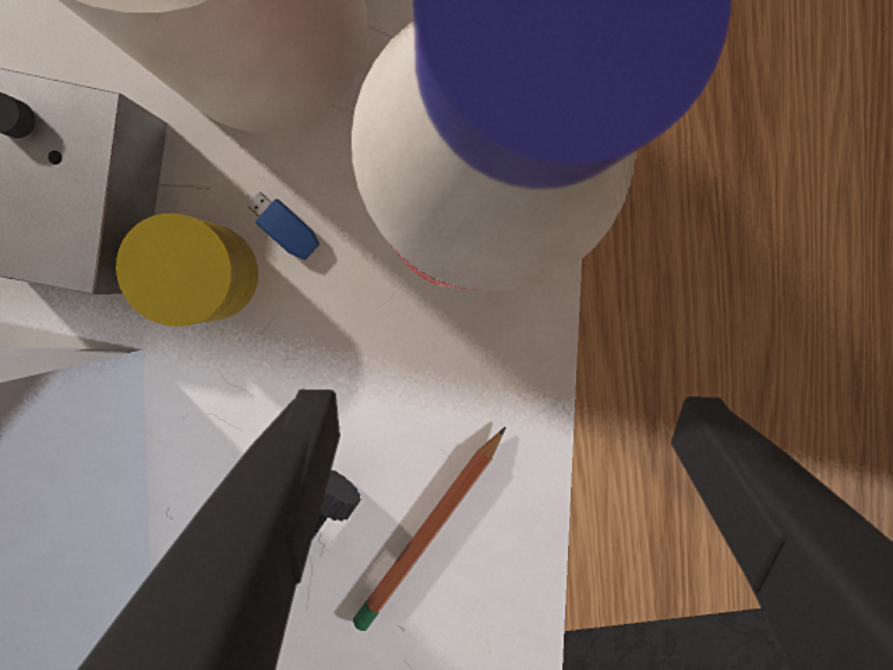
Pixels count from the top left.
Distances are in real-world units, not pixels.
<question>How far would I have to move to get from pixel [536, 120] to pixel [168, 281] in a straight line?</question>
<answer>17.3 cm</answer>
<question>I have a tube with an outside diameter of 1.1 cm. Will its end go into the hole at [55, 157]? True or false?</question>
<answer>false</answer>
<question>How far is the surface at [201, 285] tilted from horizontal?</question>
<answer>0°</answer>
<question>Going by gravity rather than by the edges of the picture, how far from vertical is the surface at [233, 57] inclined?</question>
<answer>0°</answer>
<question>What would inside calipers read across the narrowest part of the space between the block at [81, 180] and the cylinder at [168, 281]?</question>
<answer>0.5 cm</answer>
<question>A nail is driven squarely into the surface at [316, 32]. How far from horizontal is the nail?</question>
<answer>0°</answer>
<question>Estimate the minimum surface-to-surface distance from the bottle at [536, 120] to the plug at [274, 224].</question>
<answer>3.0 cm</answer>
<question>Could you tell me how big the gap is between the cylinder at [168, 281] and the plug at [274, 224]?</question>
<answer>0.9 cm</answer>
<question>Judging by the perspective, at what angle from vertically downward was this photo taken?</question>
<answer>6°</answer>
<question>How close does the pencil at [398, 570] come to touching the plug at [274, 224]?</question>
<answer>10.9 cm</answer>
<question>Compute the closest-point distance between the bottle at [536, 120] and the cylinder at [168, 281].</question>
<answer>5.7 cm</answer>
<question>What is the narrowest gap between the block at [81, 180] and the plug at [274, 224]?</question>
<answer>3.7 cm</answer>
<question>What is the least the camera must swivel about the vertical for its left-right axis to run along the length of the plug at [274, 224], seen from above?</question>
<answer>43°</answer>
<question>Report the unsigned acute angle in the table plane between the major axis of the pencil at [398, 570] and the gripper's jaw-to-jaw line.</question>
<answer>55°</answer>
